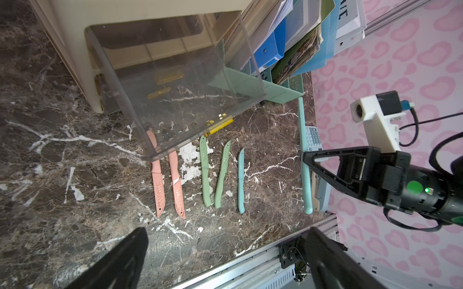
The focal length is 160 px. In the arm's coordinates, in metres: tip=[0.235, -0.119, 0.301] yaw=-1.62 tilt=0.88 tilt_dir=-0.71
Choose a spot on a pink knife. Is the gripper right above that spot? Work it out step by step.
Pink knife: at (160, 199)
Going straight down, the gripper lands at: (140, 194)
Error right in the picture ≈ 0.036 m
Error up in the picture ≈ -0.012 m
Picture right, in the arm's axes = (cos(yaw), sin(yaw)) = (cos(-1.62), sin(-1.62)) = (-0.049, -0.999)
Picture up, in the arm's axes = (-sin(yaw), cos(yaw)) = (0.999, -0.049)
Move = error right * picture right + error up * picture up = 0.036 * (-0.049, -0.999) + (-0.012) * (0.999, -0.049) = (-0.014, -0.035) m
Target = tip + move = (0.235, -0.119) + (-0.014, -0.035) = (0.221, -0.154) m
Length of the move = sqrt((-0.014)^2 + (-0.035)^2) = 0.038 m
Lined up (within 0.02 m)? 0.038 >= 0.02, so no
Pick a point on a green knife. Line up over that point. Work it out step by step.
Green knife: at (224, 166)
Going straight down, the gripper lands at: (140, 194)
Error right in the picture ≈ 0.195 m
Error up in the picture ≈ 0.057 m
Picture right, in the arm's axes = (cos(yaw), sin(yaw)) = (cos(-1.62), sin(-1.62)) = (-0.049, -0.999)
Picture up, in the arm's axes = (-sin(yaw), cos(yaw)) = (0.999, -0.049)
Move = error right * picture right + error up * picture up = 0.195 * (-0.049, -0.999) + 0.057 * (0.999, -0.049) = (0.047, -0.198) m
Target = tip + move = (0.235, -0.119) + (0.047, -0.198) = (0.282, -0.317) m
Length of the move = sqrt(0.047^2 + (-0.198)^2) = 0.204 m
Lined up already (within 0.02 m)? 0.204 >= 0.02, so no
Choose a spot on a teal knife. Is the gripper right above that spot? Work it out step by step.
Teal knife: at (241, 153)
Going straight down, the gripper lands at: (140, 194)
Error right in the picture ≈ 0.258 m
Error up in the picture ≈ 0.094 m
Picture right, in the arm's axes = (cos(yaw), sin(yaw)) = (cos(-1.62), sin(-1.62)) = (-0.049, -0.999)
Picture up, in the arm's axes = (-sin(yaw), cos(yaw)) = (0.999, -0.049)
Move = error right * picture right + error up * picture up = 0.258 * (-0.049, -0.999) + 0.094 * (0.999, -0.049) = (0.081, -0.262) m
Target = tip + move = (0.235, -0.119) + (0.081, -0.262) = (0.316, -0.381) m
Length of the move = sqrt(0.081^2 + (-0.262)^2) = 0.274 m
Lined up (within 0.02 m)? 0.274 >= 0.02, so no
